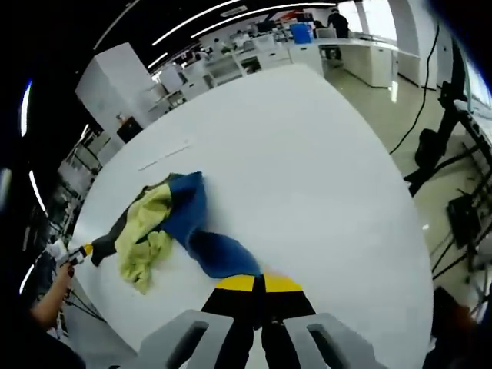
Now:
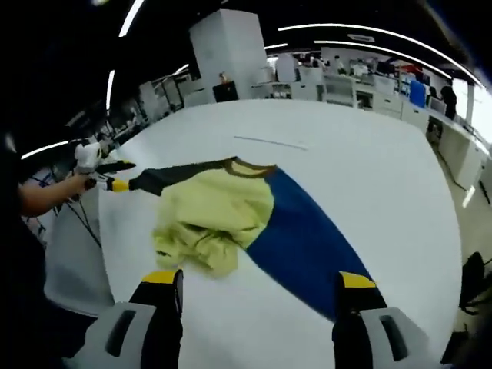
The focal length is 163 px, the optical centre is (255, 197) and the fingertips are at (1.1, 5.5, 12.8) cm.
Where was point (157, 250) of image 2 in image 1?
[132, 280]
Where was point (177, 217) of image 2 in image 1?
[130, 244]
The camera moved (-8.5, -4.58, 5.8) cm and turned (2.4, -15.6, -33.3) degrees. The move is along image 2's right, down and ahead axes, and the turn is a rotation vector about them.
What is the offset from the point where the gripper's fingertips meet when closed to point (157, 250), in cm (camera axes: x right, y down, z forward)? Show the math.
In image 1: (132, 280)
Lens distortion: too large to triangulate
Depth by eye: about 25.1 cm
Right of the camera: about -18.1 cm
Down from the camera: about 9.7 cm
Offset = (right, down, depth) - fingertips = (-18.1, 9.7, 25.1) - (1.1, 5.5, 12.8) = (-19.2, 4.2, 12.3) cm
Between the fingers? no
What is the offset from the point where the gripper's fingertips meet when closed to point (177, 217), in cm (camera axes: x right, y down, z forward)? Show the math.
In image 1: (130, 244)
Lens distortion: too large to triangulate
Depth by eye: about 23.6 cm
Right of the camera: about -12.2 cm
Down from the camera: about 3.0 cm
Offset = (right, down, depth) - fingertips = (-12.2, 3.0, 23.6) - (1.1, 5.5, 12.8) = (-13.3, -2.5, 10.8) cm
Between the fingers? no
